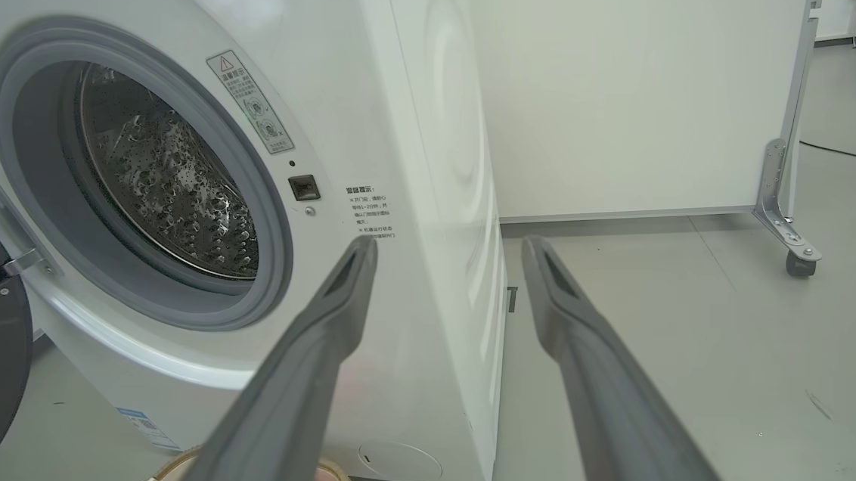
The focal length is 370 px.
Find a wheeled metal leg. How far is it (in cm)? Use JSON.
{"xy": [802, 253], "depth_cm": 69.1}
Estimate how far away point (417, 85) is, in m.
0.30
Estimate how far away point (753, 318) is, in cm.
65.7
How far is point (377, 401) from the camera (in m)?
0.41
